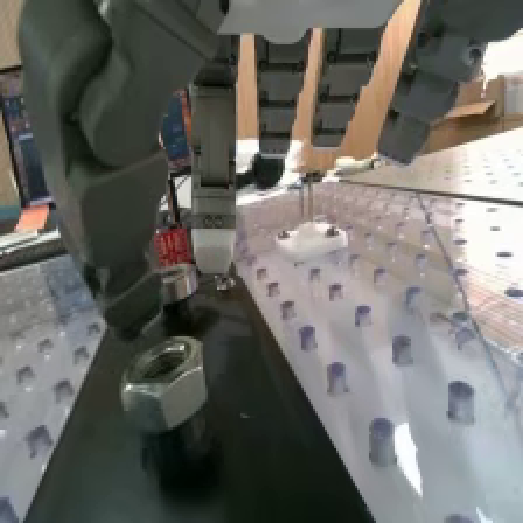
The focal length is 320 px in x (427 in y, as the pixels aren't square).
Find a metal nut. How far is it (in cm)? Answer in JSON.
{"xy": [164, 386], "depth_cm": 6.9}
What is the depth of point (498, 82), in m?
2.474
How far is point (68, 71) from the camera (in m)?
0.060
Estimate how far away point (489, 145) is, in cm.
43.2
